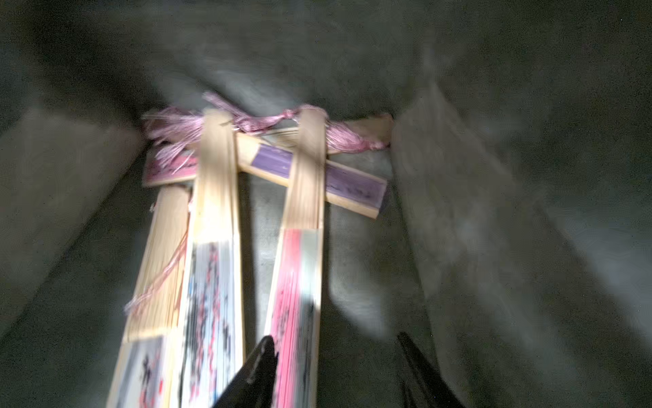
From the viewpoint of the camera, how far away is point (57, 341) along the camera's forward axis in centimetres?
12.9

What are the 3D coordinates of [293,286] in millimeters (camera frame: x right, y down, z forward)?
(-24, 48, 155)

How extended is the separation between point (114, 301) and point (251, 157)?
0.124 meters

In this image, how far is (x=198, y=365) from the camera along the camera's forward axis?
131 millimetres

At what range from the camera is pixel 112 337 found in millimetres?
135

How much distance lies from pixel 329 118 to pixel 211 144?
9.7cm

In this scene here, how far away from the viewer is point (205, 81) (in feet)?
0.534

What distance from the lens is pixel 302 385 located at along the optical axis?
0.444ft

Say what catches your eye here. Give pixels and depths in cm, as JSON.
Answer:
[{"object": "pink-pleated fan", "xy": [294, 275], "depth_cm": 15.8}]

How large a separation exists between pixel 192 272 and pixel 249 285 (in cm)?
3.7

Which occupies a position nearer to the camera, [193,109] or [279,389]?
[279,389]

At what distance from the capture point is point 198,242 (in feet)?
0.511

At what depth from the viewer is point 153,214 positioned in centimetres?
17.0

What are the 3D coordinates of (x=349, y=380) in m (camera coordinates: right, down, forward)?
(0.013, 0.099, 0.142)

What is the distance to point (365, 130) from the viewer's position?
196 millimetres

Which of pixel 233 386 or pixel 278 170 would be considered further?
pixel 278 170

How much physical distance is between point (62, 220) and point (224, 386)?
0.143 m

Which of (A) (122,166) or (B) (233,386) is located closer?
(B) (233,386)
